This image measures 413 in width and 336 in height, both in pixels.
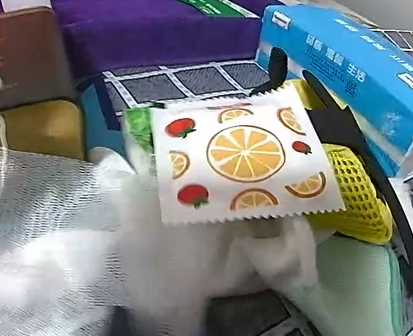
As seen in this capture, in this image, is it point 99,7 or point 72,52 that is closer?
point 72,52

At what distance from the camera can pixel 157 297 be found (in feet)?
0.411

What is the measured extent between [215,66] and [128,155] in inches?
5.85

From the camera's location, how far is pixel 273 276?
0.122 metres

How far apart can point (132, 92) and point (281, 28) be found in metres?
0.126

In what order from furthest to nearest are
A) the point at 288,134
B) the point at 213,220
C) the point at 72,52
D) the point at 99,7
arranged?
the point at 99,7, the point at 72,52, the point at 288,134, the point at 213,220

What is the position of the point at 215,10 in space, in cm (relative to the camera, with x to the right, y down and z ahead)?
(1.4, -17.7, 38.1)

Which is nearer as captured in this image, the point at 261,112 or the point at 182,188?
the point at 182,188

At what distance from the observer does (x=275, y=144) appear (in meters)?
0.136

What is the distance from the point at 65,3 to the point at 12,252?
0.346 metres

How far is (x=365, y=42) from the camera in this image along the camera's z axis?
0.241 m

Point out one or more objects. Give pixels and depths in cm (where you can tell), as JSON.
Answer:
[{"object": "yellow mesh bag", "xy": [356, 193]}, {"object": "green cloth", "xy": [351, 311], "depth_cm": 12.9}, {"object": "fruit-printed sachet", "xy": [239, 164], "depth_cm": 12.9}, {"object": "black tin box", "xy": [21, 51], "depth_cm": 14.9}, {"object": "white mesh pouch", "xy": [27, 252]}]

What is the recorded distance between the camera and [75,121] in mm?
136

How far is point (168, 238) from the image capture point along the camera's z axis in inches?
5.24

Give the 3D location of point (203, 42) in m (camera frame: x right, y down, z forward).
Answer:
(-0.001, -0.100, 0.278)

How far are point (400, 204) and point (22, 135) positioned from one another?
0.595ft

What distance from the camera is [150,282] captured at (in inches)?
5.01

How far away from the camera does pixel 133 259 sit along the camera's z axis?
130mm
